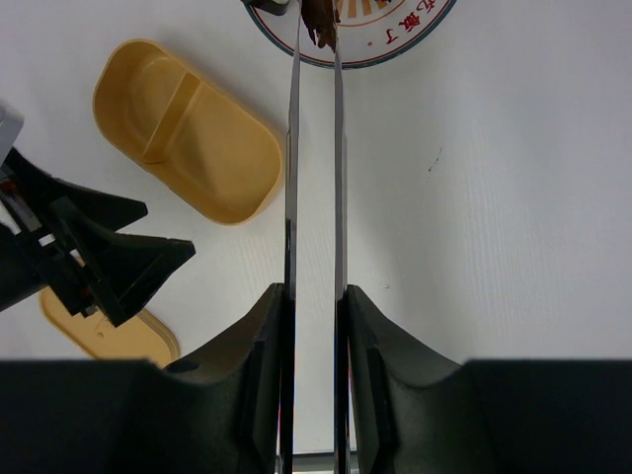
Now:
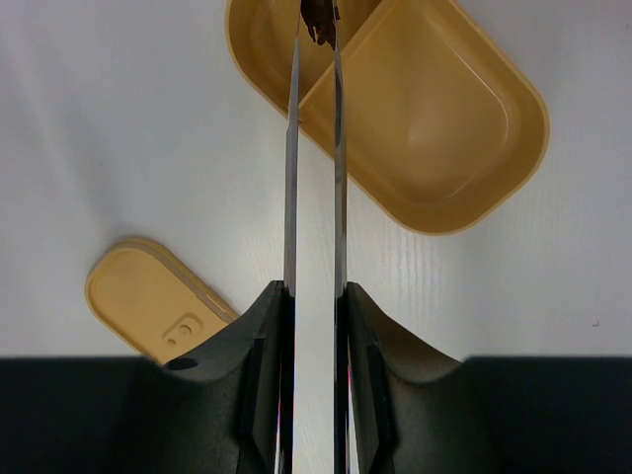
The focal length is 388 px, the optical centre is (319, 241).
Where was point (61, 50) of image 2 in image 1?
[16, 137]
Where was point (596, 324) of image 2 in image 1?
[386, 285]
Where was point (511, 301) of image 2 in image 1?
[322, 274]
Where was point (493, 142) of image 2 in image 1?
[276, 162]
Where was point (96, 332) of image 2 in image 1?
[49, 334]
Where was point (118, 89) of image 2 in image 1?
[51, 156]
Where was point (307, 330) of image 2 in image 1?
[191, 314]
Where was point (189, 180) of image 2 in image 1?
hidden
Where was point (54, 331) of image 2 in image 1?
[21, 337]
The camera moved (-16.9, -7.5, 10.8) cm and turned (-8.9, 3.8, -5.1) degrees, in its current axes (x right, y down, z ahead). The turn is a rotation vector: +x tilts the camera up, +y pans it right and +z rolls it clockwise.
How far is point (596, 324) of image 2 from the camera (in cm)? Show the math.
Match in image 1: (386, 285)
Lens distortion: small
Without the rotation = (386, 285) rotated by (8.9, -3.8, 5.1) degrees = (358, 229)
Disparity in x = 358 - 596 = -238 px
Pixels from centre = 358 - 319 = 39 px
Depth = (focal length × move right - pixels from centre × move ahead) / disparity = (388 × (-16.9) - 39 × 10.8) / (-238) = (-6557.2 - 421.2) / (-238) = -6978.4 / (-238) = 29.3 cm
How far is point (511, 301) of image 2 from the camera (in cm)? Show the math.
Match in image 1: (322, 274)
Lens distortion: small
Without the rotation = (322, 274) rotated by (8.9, -3.8, 5.1) degrees = (296, 213)
Disparity in x = 296 - 511 = -215 px
Pixels from centre = 296 - 319 = -23 px
Depth = (focal length × move right - pixels from centre × move ahead) / disparity = (388 × (-16.9) - (-23) × 10.8) / (-215) = (-6557.2 - (-248.4)) / (-215) = -6308.8 / (-215) = 29.3 cm
